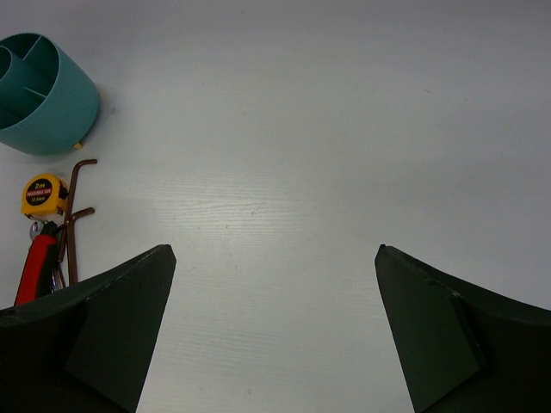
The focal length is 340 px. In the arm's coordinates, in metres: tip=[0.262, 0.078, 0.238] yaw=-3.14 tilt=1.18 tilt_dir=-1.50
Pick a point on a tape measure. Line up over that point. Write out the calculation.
Tape measure: pixel (45, 194)
Spot straight below the gripper: (313, 290)
Offset right in the picture ≈ -0.354 m
Offset up in the picture ≈ 0.130 m
Picture right, in the arm's axes = (cos(yaw), sin(yaw)) = (cos(-3.14), sin(-3.14)) = (-1.000, -0.002)
Picture up, in the arm's axes = (-sin(yaw), cos(yaw)) = (0.002, -1.000)
Move = offset right × picture right + offset up × picture up = -0.354 × (-1.000, -0.002) + 0.130 × (0.002, -1.000) = (0.354, -0.129) m
New position = tip + move = (0.262, 0.078) + (0.354, -0.129) = (0.616, -0.051) m
Distance to move = √(0.354² + (-0.129)²) = 0.377 m
Lined up before the move (within 0.02 m)? 0.377 ≥ 0.02, so no
